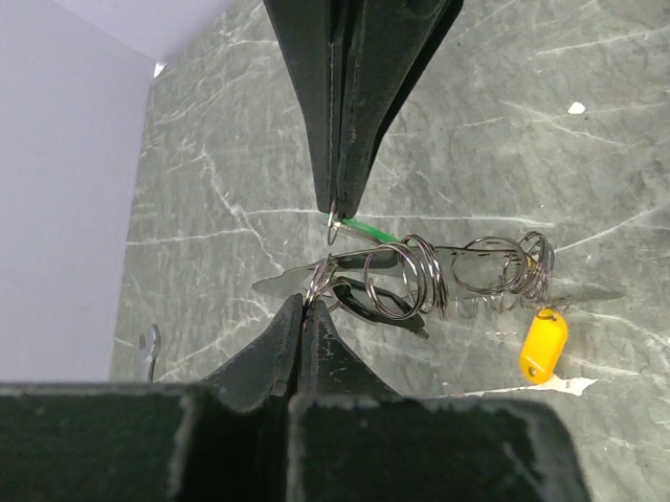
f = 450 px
[request] Checking: how far is the yellow tag from my camera right now?
[reply] 255mm
[request] What is the real-world size of the yellow tag at its longest?
[reply] 43mm
